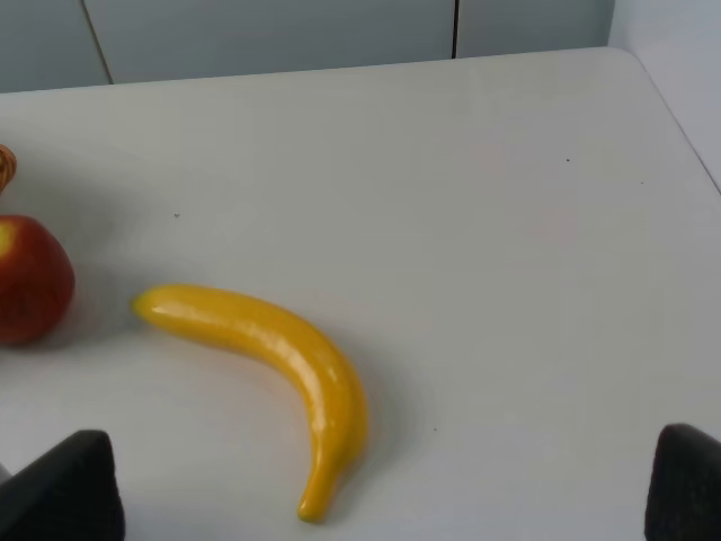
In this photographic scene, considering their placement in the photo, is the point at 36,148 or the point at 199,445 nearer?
the point at 199,445

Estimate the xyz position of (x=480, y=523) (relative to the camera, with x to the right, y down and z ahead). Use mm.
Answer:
(64, 137, 377)

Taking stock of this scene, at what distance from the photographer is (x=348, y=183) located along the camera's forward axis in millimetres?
549

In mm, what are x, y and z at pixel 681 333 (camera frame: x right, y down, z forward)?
(207, 40, 452)

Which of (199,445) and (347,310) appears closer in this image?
(199,445)

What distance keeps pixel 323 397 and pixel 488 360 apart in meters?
0.115

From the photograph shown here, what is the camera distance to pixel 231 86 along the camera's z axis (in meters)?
0.636

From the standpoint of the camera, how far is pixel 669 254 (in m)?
0.495

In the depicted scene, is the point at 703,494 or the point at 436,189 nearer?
the point at 703,494

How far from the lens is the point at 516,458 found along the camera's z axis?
39.9cm

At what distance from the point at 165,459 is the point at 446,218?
26.2 cm

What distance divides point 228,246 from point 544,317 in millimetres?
232

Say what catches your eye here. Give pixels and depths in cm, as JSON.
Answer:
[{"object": "banana", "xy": [282, 361], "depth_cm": 41.7}]

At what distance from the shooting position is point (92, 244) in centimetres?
51.3

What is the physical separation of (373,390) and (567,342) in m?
0.131

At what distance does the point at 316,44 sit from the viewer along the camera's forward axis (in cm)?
78.6

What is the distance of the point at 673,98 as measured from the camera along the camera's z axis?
60.4cm

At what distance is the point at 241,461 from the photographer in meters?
0.402
